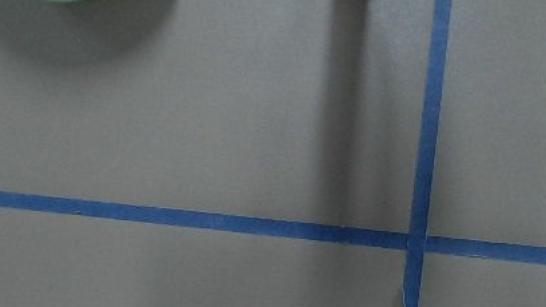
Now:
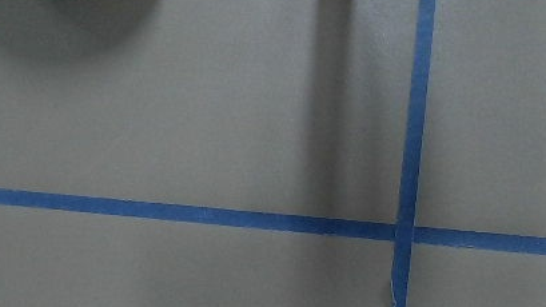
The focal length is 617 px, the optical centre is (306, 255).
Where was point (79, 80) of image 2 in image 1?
[92, 85]
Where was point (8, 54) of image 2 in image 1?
[22, 58]
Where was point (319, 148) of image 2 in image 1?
[332, 156]
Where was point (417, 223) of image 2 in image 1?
[429, 233]
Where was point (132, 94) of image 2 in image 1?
[146, 99]
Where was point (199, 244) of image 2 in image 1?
[211, 251]
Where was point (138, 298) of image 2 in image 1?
[149, 303]
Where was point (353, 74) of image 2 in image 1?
[366, 82]
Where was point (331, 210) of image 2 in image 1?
[343, 218]
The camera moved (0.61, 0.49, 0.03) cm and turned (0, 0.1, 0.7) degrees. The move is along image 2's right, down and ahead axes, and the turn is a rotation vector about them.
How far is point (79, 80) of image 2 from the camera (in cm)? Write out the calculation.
In image 1: (92, 85)
Lens distortion: small
With the camera's turn undone = (92, 85) rotated by (0, -0.1, -0.7) degrees = (89, 88)
Parallax in x = 89 - 79 = 10 px
Pixels from centre = 89 - 306 = -217 px
Depth = (focal length * move right - pixels from centre * move ahead) / parallax = (617 * 0.61 - (-217) * 0.03) / 10 = (376.37 - (-6.51)) / 10 = 382.88 / 10 = 38.3 cm
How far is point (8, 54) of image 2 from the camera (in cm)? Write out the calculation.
In image 1: (22, 58)
Lens distortion: small
With the camera's turn undone = (22, 58) rotated by (0, -0.1, -0.7) degrees = (18, 61)
Parallax in x = 18 - 8 = 10 px
Pixels from centre = 18 - 306 = -288 px
Depth = (focal length * move right - pixels from centre * move ahead) / parallax = (617 * 0.61 - (-288) * 0.03) / 10 = (376.37 - (-8.64)) / 10 = 385.01 / 10 = 38.5 cm
